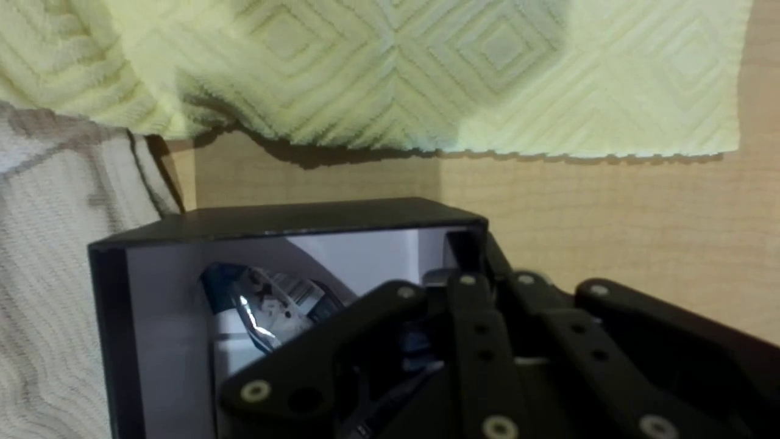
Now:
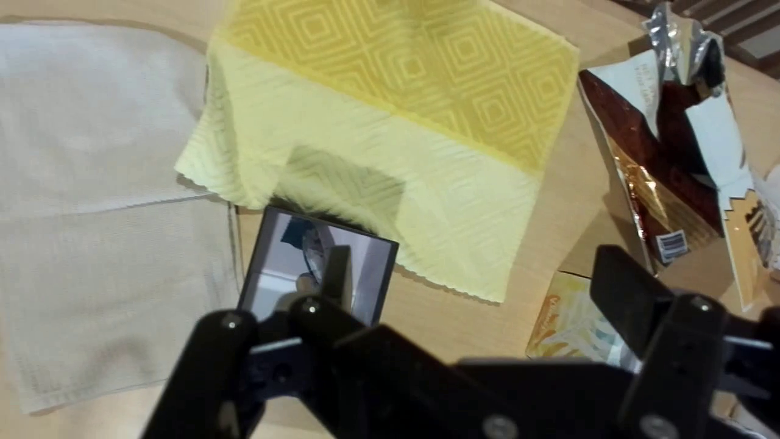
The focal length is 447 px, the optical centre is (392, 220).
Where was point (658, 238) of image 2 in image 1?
out of view
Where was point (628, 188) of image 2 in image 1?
out of view
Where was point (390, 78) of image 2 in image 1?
out of view
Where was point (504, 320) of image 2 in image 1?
[738, 181]
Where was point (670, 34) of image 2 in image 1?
out of view
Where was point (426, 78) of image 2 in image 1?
out of view
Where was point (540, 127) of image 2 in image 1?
out of view
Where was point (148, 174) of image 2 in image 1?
out of view
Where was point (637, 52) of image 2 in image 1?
out of view
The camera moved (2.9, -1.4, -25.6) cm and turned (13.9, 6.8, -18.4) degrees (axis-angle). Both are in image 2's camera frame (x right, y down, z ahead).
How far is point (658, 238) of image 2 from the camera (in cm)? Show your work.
Same point in image 1: out of view, so can't triangulate
Depth by eye: about 54.4 cm
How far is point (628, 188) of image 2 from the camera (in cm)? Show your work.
Same point in image 1: out of view, so can't triangulate
Depth by eye: about 55.3 cm
